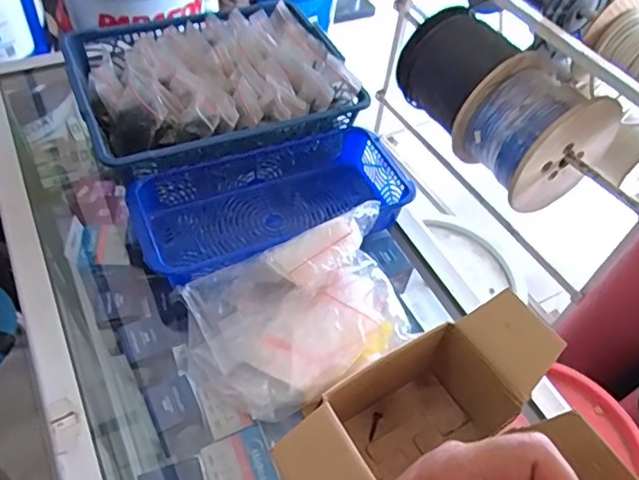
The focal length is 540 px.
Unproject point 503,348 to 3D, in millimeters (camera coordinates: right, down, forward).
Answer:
(136, 80, 403)

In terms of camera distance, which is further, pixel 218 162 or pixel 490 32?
pixel 490 32

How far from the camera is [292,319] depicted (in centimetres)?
47.5

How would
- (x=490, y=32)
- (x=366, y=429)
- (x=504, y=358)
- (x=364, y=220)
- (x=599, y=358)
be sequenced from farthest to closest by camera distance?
1. (x=490, y=32)
2. (x=599, y=358)
3. (x=364, y=220)
4. (x=366, y=429)
5. (x=504, y=358)

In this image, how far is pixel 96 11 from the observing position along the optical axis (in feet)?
3.289

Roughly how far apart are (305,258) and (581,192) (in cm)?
158.1

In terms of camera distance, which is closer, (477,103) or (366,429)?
(366,429)

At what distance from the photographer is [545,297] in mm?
1993

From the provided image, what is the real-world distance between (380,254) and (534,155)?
2.743 ft

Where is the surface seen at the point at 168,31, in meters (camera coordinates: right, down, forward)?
(-0.182, -0.250, 0.653)

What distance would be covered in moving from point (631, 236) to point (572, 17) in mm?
632

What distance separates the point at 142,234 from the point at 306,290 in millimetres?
174

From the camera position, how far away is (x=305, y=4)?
1239 mm

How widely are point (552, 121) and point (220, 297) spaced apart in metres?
1.077

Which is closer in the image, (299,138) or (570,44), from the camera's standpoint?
(299,138)

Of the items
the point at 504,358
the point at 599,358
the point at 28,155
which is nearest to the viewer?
the point at 504,358

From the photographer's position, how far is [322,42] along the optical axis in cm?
63.1

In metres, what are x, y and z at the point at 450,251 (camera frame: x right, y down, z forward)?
(0.257, 0.022, 1.068)

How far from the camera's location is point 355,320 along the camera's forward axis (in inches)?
17.95

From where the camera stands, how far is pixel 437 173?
2346mm

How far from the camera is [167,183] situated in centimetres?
54.8

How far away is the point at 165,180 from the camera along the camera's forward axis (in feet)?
1.784

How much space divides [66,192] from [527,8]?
1.210 m
